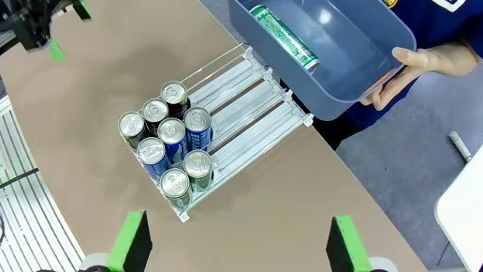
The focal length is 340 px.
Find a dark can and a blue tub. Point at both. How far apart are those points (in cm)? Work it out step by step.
Dark can: pixel (152, 154), depth ≈ 59.2 cm
Blue tub: pixel (341, 20), depth ≈ 59.2 cm
Offset across the image ≈ 43.0 cm
Depth offset = 59.2 - 59.2 = 0.0 cm
Total distance = √(offset across the image² + depth offset²) = √(43.0² + 0.0²) = 43.0 cm
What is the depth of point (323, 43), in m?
0.591
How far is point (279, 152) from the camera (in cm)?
75.9
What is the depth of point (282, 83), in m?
0.829
